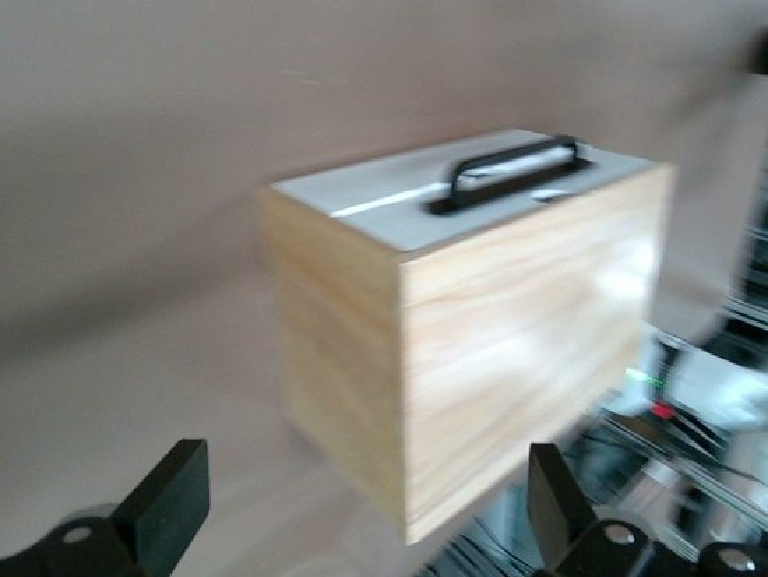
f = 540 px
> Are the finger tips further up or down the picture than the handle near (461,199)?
down
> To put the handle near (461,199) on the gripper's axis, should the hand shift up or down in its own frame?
up
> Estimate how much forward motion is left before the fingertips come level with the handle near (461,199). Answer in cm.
about 25.4 centimeters
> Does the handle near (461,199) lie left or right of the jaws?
right
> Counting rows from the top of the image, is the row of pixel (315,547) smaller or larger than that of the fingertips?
larger
